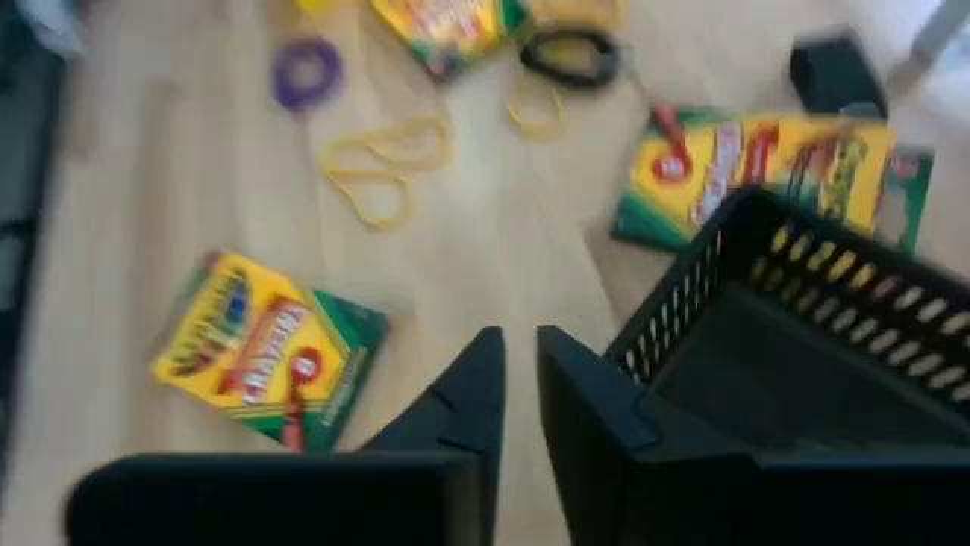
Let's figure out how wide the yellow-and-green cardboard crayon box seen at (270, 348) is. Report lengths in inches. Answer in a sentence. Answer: The real width of the yellow-and-green cardboard crayon box seen at (270, 348) is roughly 3 inches.
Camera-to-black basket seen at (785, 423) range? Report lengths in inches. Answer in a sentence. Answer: The depth of the black basket seen at (785, 423) is 7 inches.
